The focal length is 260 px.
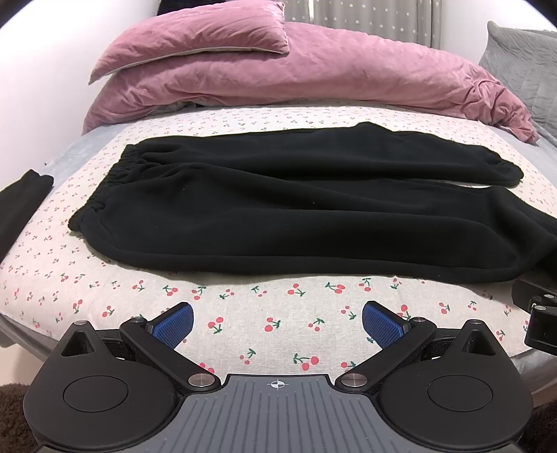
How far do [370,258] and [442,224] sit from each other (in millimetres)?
82

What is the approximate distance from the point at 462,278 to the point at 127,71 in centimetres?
98.3

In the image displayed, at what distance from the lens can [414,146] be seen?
1.365 ft

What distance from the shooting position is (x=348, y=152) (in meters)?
0.389

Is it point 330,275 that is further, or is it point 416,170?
point 416,170

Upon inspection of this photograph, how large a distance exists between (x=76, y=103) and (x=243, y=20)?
3.950 feet

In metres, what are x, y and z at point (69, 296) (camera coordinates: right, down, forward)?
(-0.228, 0.062, 0.209)

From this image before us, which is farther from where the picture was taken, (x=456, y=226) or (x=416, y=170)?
(x=416, y=170)

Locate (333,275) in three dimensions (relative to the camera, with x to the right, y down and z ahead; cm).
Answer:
(5.0, 3.3, 23.5)

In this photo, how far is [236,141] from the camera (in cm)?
42.0

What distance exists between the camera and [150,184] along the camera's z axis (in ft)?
1.041

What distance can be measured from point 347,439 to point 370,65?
2.625 ft

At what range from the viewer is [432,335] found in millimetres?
81

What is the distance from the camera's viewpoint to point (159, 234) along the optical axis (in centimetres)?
26.4

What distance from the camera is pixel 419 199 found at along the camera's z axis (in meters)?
0.302

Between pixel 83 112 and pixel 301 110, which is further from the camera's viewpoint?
pixel 83 112

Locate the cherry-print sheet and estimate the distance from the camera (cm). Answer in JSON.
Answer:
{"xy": [279, 314], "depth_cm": 20.6}

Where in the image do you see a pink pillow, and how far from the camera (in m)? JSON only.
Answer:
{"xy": [195, 38], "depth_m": 0.543}

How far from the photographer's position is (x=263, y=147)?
0.398m
